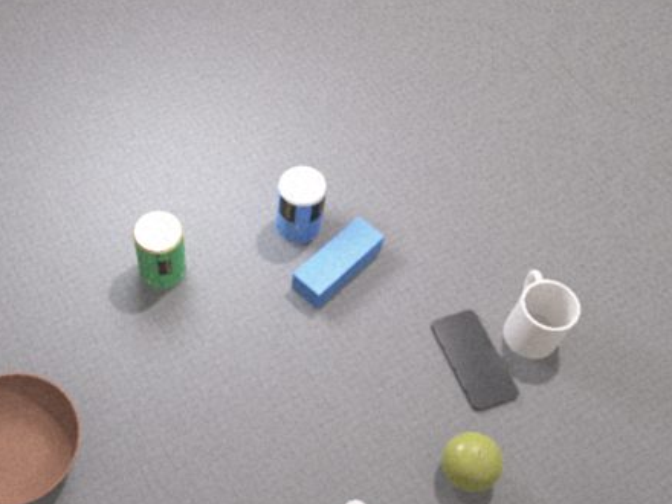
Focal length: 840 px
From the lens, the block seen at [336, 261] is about 1.30m away.
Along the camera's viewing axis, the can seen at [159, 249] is 1.20m out.
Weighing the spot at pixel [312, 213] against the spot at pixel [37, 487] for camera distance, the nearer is the spot at pixel [37, 487].
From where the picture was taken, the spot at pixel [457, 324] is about 1.31m away.
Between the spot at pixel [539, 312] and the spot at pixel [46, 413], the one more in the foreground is the spot at pixel [46, 413].
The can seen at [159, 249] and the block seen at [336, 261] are 0.28m apart.
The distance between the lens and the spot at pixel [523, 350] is 1.29m.
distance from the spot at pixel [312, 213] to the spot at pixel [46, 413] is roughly 0.50m
